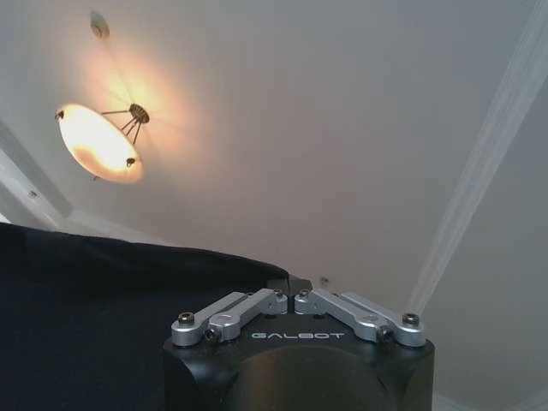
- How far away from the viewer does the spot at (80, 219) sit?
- Somewhere near 2519 mm.
